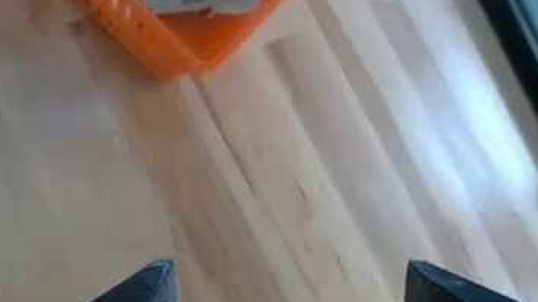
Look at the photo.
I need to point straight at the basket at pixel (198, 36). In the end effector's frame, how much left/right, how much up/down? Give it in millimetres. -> 36 left and 44 up
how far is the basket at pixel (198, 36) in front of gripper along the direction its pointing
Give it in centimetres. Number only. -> 16.1
